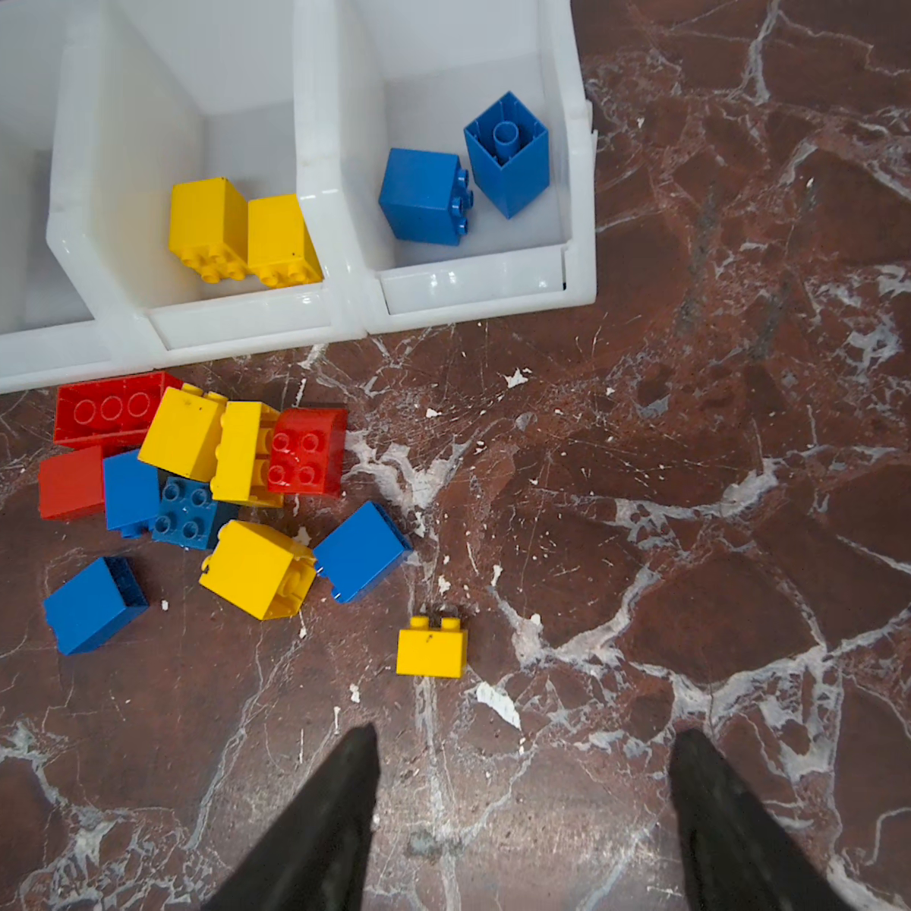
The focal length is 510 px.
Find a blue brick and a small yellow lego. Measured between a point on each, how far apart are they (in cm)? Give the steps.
Blue brick: pixel (366, 545), depth ≈ 26.0 cm
Small yellow lego: pixel (260, 571), depth ≈ 24.7 cm
Gap across the image ≈ 4.8 cm
Depth gap = 26.0 - 24.7 = 1.3 cm
Total distance = √(gap across the image² + depth gap²) = √(4.8² + 1.3²) = 5.0 cm
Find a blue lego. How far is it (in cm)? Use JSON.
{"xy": [427, 197], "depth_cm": 27.0}
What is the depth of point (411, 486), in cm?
28.0
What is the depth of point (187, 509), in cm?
27.1
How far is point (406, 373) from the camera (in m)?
0.293
